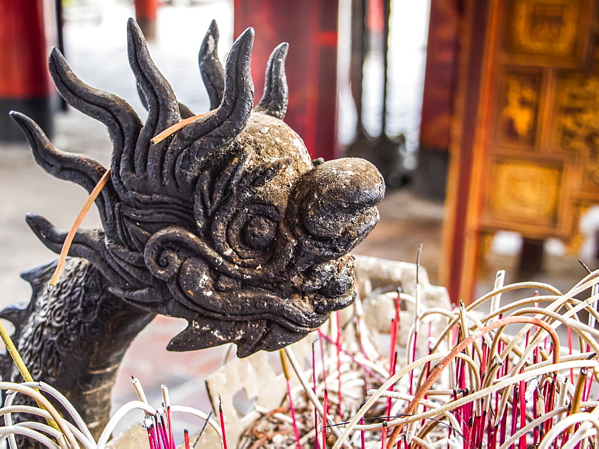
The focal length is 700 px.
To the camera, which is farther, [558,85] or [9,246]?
[9,246]

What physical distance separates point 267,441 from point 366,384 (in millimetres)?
200

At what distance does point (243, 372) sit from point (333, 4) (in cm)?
191

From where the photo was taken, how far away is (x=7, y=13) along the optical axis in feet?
14.4

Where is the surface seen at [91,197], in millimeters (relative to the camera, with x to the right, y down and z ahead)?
(-239, -31, 810)

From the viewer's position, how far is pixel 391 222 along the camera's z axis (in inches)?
143

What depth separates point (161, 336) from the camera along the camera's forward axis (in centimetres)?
237

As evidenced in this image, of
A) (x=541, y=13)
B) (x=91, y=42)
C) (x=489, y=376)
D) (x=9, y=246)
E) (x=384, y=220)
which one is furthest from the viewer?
(x=91, y=42)

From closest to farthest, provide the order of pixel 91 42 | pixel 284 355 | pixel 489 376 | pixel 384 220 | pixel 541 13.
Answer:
1. pixel 489 376
2. pixel 284 355
3. pixel 541 13
4. pixel 384 220
5. pixel 91 42

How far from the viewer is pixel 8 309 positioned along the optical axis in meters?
1.02

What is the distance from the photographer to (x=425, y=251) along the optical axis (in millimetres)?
3301

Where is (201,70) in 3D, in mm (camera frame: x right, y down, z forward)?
(-124, -196, 892)

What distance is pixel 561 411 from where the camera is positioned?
0.74 m

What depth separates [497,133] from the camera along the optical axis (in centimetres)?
221

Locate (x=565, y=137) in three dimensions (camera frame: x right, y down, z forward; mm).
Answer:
(822, -269, 2155)

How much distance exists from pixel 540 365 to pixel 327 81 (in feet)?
7.69

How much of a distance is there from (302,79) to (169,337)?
1.02 meters

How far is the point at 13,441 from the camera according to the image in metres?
0.75

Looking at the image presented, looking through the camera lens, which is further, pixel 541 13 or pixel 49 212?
pixel 49 212

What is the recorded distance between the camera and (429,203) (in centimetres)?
395

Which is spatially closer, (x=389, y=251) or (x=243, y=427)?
(x=243, y=427)

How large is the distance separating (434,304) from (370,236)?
2.17 meters

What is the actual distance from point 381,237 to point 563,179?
1.32 metres
